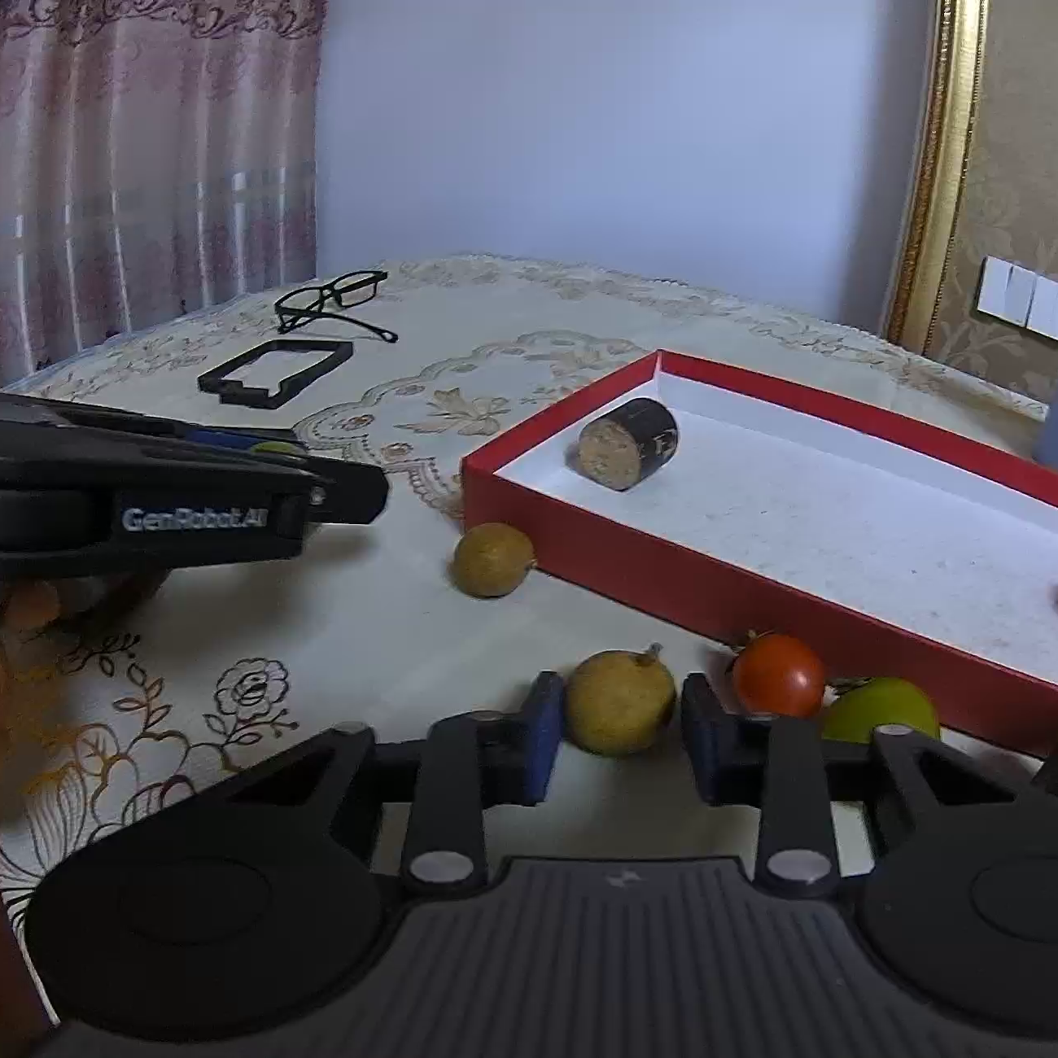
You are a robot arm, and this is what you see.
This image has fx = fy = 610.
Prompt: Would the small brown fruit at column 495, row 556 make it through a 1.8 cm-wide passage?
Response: no

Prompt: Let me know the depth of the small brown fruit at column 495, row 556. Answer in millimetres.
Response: ~203 mm

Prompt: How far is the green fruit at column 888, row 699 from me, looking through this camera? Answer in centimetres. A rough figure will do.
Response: ~15 cm

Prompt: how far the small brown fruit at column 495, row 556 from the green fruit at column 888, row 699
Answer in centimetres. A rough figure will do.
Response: ~13 cm

